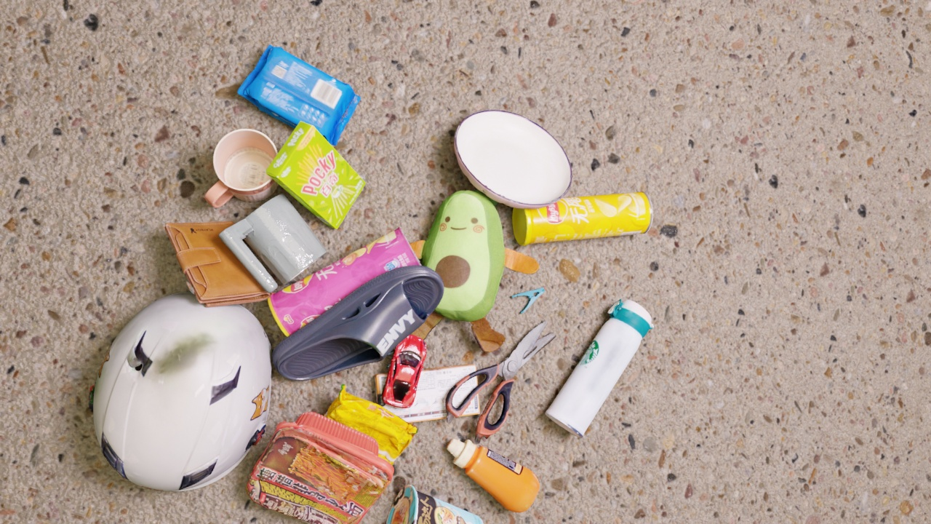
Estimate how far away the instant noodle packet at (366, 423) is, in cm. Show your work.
Opposite edges: (334, 399), (406, 447)
Real size parallel to the image plane ≈ 12.2 cm
Size in pixels = √((406 − 334)² + (447 − 399)²) = 87 px
Focal length ≈ 670 px
Depth = focal length × real size / size in pixels = 670 × 12.2 / 87 = 94.0 cm
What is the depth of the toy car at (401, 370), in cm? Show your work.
Opposite edges: (412, 333), (393, 407)
Real size parallel to the image plane ≈ 11.0 cm
Size in pixels = √((412 − 393)² + (407 − 333)²) = 76 px
Depth = focal length × real size / size in pixels = 670 × 11.0 / 76 = 97.0 cm
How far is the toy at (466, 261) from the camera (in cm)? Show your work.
Opposite edges: (481, 194), (481, 349)
Real size parallel to the image plane ≈ 23.0 cm
Size in pixels = 349 − 194 = 155 px
Depth = focal length × real size / size in pixels = 670 × 23.0 / 155 = 99.4 cm
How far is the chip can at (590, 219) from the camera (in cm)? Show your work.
Opposite edges: (512, 225), (652, 211)
Real size parallel to the image plane ≈ 22.1 cm
Size in pixels = √((652 − 512)² + (225 − 211)²) = 141 px
Depth = focal length × real size / size in pixels = 670 × 22.1 / 141 = 105.0 cm
